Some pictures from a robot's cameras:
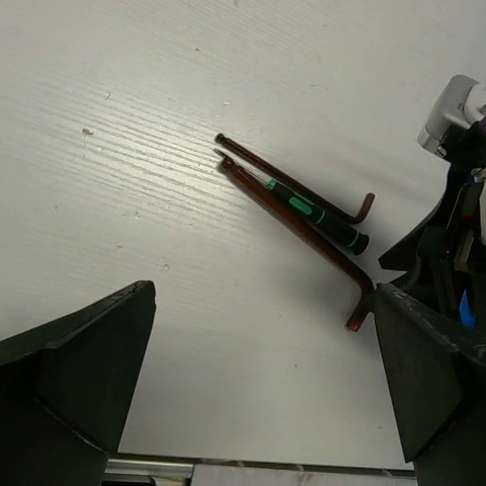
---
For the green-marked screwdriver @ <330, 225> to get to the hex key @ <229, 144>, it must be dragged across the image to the left.
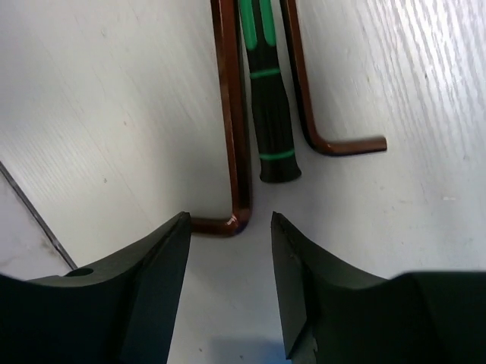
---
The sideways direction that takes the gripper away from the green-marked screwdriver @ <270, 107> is left.
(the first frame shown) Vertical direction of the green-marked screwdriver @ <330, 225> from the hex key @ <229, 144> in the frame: down
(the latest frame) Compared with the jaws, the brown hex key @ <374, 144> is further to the right in the image.
